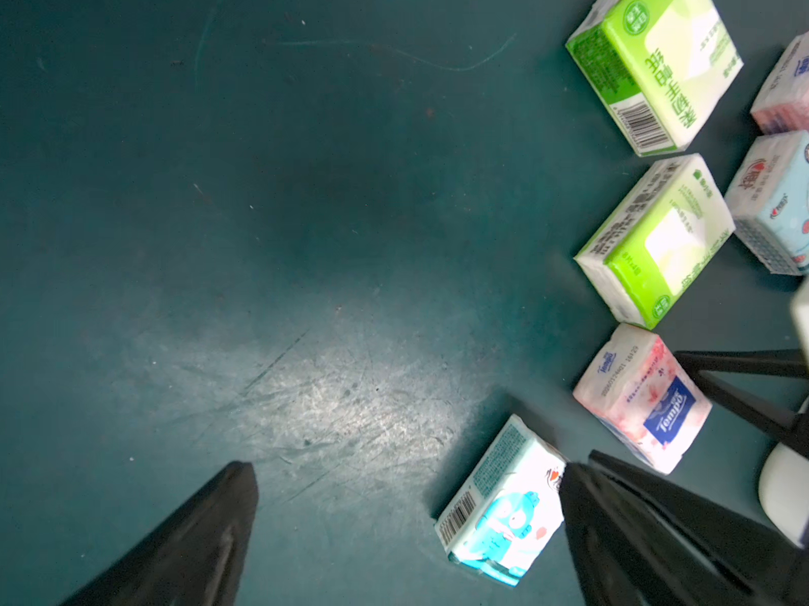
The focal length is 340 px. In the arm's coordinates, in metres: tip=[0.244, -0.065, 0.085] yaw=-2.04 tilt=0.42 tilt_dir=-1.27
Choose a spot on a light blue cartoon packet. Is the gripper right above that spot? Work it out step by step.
Light blue cartoon packet: pixel (497, 524)
Going straight down, the gripper lands at: (363, 375)
Gap right in the picture ~ 0.061 m
Gap up in the picture ~ -0.072 m
Picture right, in the arm's axes = (cos(yaw), sin(yaw)) = (cos(-2.04), sin(-2.04)) = (-0.452, -0.892)
Picture up, in the arm's axes = (-sin(yaw), cos(yaw)) = (0.892, -0.452)
Move = gap right * picture right + gap up * picture up = 0.061 * (-0.452, -0.892) + (-0.072) * (0.892, -0.452) = (-0.092, -0.022) m
Goal = tip + move = (0.244, -0.065) + (-0.092, -0.022) = (0.152, -0.087) m
Distance to move = sqrt((-0.092)**2 + (-0.022)**2) = 0.095 m
Lined up (within 0.02 m)? 0.095 >= 0.02, so no
